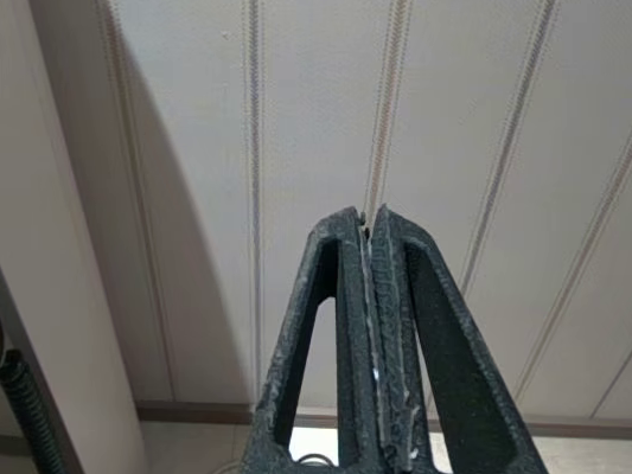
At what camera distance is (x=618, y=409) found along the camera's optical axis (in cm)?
103.7

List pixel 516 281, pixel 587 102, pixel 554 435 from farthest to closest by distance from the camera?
pixel 554 435, pixel 516 281, pixel 587 102

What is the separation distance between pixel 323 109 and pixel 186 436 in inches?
24.25

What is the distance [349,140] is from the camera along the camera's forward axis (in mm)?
727

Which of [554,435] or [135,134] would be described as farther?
[554,435]

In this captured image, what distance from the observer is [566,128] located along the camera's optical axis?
69.4 centimetres

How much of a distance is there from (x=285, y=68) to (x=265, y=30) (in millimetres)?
40

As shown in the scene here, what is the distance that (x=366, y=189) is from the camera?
0.775 meters

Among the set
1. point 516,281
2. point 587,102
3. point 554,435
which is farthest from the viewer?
point 554,435

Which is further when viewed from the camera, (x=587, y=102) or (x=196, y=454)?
(x=196, y=454)

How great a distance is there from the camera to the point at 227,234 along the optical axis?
84.0cm

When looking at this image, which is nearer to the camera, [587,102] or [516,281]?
[587,102]

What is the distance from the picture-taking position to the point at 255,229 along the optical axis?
0.834 meters

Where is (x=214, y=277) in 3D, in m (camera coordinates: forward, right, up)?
(0.899, -0.121, -0.048)

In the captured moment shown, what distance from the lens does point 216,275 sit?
0.896 meters

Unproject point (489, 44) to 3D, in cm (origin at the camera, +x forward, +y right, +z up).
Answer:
(63.9, 14.1, 15.9)

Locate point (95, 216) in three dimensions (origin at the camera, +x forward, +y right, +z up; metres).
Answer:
(0.827, -0.240, 0.023)

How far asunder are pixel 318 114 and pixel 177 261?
0.275m

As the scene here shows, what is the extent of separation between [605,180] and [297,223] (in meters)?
0.310

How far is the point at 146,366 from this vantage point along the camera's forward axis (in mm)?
1056

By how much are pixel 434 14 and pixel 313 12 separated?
0.097 m

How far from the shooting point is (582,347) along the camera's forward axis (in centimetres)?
94.0

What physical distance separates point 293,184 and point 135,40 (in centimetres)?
21.0
